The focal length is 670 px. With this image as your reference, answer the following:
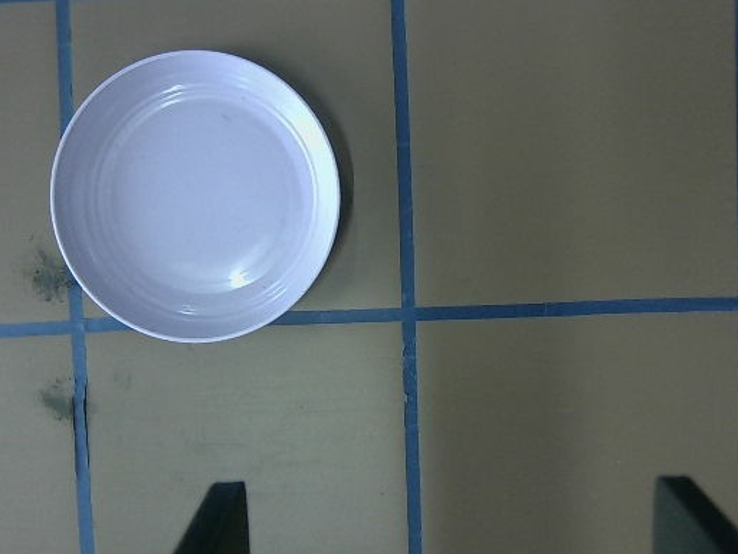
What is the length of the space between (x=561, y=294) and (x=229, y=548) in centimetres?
37.8

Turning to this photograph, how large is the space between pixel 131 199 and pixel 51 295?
0.09 m

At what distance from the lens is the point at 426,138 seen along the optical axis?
0.47 metres

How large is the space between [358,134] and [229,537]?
37.1 cm

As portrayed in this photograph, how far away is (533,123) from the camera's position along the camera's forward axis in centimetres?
46.3

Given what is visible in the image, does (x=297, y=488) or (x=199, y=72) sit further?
(x=297, y=488)

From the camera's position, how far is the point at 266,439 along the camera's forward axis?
19.29 inches

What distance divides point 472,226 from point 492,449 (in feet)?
0.53

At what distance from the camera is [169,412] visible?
493mm

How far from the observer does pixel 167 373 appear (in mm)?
491

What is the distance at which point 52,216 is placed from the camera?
0.46 m

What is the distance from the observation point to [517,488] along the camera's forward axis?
0.48 metres

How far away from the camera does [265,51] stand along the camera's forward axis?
47.1cm

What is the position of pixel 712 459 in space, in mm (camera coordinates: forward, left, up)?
(472, -246, -131)

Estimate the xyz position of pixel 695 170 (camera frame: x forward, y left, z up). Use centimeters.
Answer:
(45.8, -23.1, 7.5)

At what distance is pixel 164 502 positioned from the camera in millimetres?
498

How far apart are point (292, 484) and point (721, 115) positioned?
15.89 inches

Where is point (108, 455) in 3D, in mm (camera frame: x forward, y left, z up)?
(498, 189, -130)

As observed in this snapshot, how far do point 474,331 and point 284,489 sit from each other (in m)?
0.18
